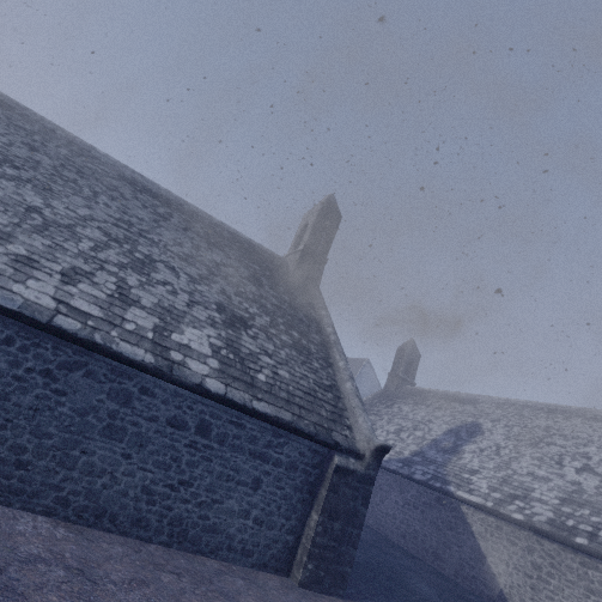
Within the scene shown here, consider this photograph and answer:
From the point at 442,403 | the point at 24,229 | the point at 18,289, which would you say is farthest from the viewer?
the point at 442,403

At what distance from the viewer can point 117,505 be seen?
7.06 m

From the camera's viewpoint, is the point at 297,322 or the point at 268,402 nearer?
the point at 268,402

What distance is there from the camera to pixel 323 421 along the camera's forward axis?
9.51 metres

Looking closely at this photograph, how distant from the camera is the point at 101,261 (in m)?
8.77

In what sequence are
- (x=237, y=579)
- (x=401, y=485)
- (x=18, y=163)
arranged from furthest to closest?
(x=401, y=485), (x=18, y=163), (x=237, y=579)

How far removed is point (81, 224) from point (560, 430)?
22039 mm

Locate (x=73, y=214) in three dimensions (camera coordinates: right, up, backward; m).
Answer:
(-5.80, 2.20, -9.45)

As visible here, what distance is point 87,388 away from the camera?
700 centimetres

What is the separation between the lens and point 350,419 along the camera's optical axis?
33.6 ft

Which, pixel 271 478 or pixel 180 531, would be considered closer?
pixel 180 531

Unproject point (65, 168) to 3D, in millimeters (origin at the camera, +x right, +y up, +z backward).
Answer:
(-7072, 3984, -11025)

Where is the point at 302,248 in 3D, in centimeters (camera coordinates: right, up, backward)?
(2, 225, -1607)

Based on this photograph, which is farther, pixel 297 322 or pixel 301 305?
pixel 301 305

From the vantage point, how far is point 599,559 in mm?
12297

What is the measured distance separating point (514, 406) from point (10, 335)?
24.5 m

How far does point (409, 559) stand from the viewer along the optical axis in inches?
624

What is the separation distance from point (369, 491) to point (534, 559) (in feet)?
28.4

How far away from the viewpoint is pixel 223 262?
12.6 meters

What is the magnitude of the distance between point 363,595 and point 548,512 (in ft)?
28.8

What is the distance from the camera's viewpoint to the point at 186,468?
25.2 ft

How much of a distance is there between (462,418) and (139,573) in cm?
2098

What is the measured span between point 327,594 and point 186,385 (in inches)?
213
